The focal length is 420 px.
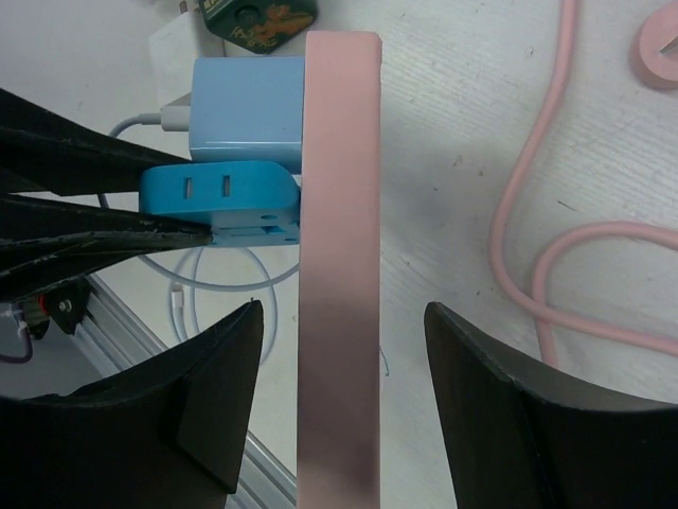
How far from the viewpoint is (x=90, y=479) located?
2.16 inches

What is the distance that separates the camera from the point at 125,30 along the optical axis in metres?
0.373

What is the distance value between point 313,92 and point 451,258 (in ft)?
0.472

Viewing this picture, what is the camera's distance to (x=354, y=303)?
0.369 feet

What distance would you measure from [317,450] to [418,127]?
19.8cm

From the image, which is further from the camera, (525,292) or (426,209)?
(426,209)

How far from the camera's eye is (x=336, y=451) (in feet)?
0.356

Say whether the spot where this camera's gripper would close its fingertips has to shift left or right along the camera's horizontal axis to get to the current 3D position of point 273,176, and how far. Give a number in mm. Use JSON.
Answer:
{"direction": "left", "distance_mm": 22}

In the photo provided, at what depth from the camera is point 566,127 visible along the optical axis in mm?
212

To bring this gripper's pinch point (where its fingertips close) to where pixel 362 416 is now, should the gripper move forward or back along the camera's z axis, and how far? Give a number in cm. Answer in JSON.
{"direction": "back", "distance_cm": 4.3}

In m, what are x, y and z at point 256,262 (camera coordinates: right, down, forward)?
(-0.070, 0.001, 0.324)

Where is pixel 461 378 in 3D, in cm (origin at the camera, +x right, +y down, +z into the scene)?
(3.0, 3.0, 10.8)

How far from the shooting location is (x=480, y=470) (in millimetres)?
93

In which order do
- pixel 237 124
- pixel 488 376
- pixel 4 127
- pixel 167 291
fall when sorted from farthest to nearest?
1. pixel 167 291
2. pixel 237 124
3. pixel 4 127
4. pixel 488 376

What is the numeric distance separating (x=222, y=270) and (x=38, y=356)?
281 mm

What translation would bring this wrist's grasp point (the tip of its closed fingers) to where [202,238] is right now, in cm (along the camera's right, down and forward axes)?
(-5.2, -2.6, 0.3)

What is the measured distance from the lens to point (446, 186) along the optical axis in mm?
246

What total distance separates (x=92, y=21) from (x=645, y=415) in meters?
0.511

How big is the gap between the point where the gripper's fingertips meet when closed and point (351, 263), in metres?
0.038

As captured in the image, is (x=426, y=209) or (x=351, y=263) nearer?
(x=351, y=263)

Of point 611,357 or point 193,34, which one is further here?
point 193,34

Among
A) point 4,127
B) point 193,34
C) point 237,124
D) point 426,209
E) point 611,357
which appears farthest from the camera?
point 193,34

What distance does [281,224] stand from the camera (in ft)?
0.502

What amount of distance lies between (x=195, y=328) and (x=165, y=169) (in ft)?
0.861

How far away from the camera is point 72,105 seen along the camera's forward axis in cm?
42.7

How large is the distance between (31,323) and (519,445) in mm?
549

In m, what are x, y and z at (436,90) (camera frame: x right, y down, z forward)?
(0.052, -0.099, 0.242)
